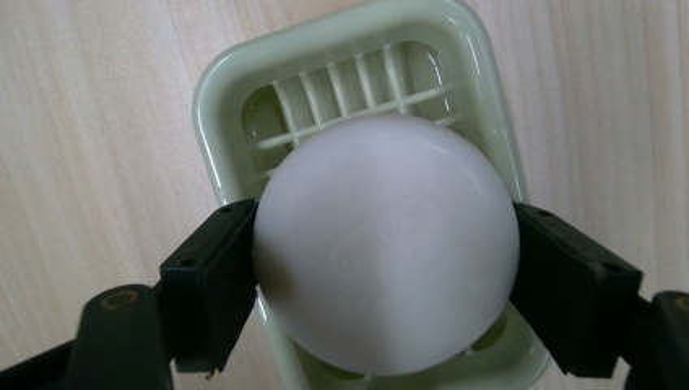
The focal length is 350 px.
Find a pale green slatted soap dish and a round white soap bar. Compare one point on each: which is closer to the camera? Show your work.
Pale green slatted soap dish: at (394, 56), depth: about 10.7 cm
Round white soap bar: at (385, 234), depth: about 6.7 cm
Compare the depths: 6.7 < 10.7
Closer to the camera: round white soap bar
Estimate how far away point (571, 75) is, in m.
0.12
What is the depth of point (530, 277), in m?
0.08
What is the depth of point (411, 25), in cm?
9.2
